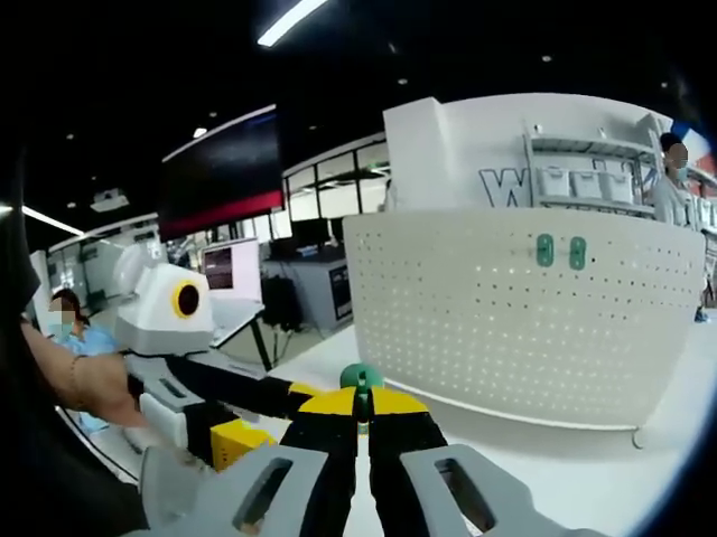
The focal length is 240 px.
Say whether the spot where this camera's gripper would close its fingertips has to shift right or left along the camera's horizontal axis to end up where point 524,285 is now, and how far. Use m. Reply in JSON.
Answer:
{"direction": "right", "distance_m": 0.220}

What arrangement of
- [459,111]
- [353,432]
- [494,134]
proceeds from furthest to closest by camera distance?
[459,111]
[494,134]
[353,432]

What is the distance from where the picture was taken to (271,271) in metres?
2.85

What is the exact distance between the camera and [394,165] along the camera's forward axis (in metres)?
2.67

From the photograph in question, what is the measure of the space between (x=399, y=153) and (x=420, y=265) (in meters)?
2.67

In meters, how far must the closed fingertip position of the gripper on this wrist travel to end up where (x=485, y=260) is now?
0.26

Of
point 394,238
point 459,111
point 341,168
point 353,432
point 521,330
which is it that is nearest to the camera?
point 353,432

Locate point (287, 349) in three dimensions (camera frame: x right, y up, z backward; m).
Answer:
(-0.742, -0.716, -2.183)

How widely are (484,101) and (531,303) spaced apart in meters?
2.92

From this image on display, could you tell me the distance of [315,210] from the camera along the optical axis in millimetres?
4773

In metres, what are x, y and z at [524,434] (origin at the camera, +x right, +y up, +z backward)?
(0.288, -0.280, -0.276)

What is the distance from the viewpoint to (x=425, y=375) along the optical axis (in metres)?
0.44

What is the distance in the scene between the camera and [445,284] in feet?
1.20

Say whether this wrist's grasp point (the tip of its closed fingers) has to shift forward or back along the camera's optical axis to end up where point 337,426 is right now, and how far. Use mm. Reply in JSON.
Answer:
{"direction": "back", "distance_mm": 58}

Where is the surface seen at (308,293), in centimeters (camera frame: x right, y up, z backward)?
(-58.8, -18.1, -253.6)

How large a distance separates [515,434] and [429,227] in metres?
0.40

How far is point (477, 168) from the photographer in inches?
90.18

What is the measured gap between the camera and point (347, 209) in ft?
13.91

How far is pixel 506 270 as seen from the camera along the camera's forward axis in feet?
0.97

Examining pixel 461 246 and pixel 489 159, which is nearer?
pixel 461 246

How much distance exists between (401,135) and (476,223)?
9.028ft

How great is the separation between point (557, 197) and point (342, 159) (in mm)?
3616

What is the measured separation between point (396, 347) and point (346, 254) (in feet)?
0.71

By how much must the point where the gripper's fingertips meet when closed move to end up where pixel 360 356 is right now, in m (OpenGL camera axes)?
(-0.017, -0.135, -0.422)

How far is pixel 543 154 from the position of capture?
167.9 cm

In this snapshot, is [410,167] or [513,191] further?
[410,167]

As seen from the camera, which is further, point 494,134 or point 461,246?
point 494,134
